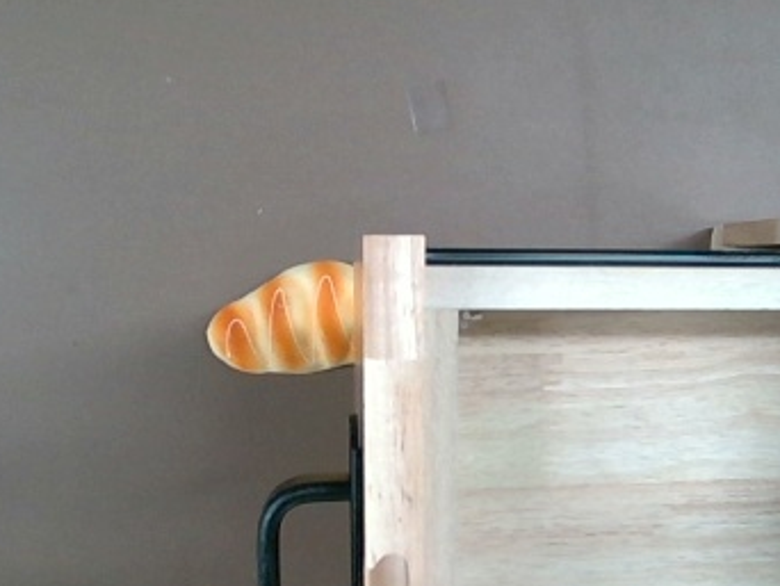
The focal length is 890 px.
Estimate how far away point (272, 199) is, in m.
0.52
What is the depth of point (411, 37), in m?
0.52
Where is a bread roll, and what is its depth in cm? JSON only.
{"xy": [286, 315], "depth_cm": 50.2}
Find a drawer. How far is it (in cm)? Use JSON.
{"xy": [717, 518], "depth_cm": 36.5}
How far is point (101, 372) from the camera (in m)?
0.53
